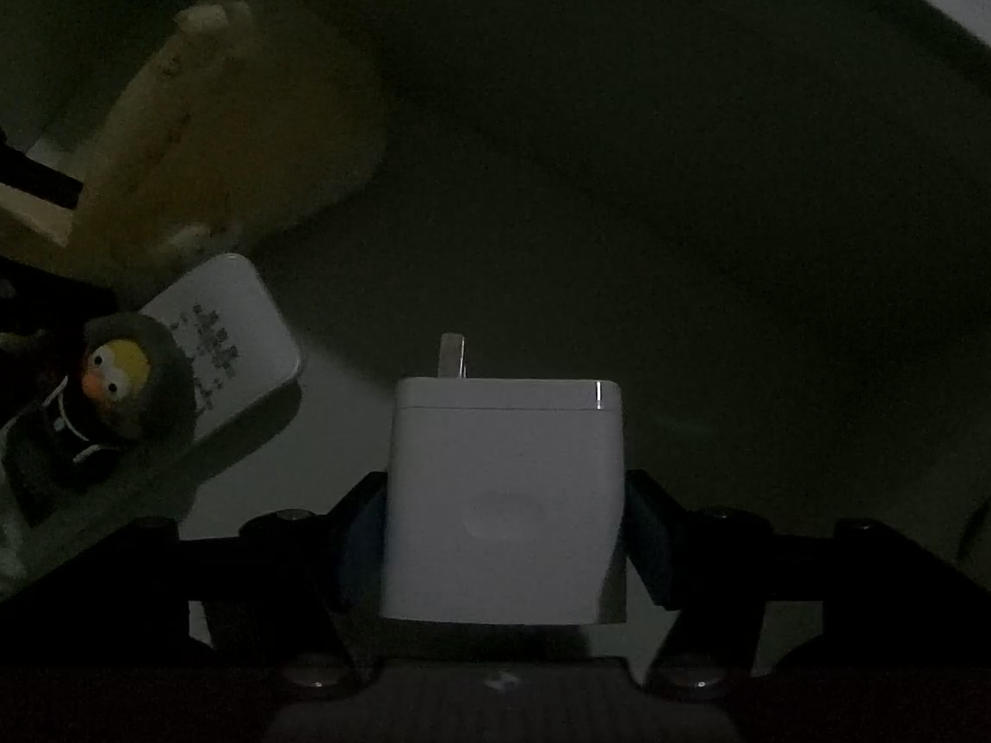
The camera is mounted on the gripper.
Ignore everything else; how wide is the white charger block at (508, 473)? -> ~4.5 centimeters
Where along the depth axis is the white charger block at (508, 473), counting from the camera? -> ~11.8 centimeters
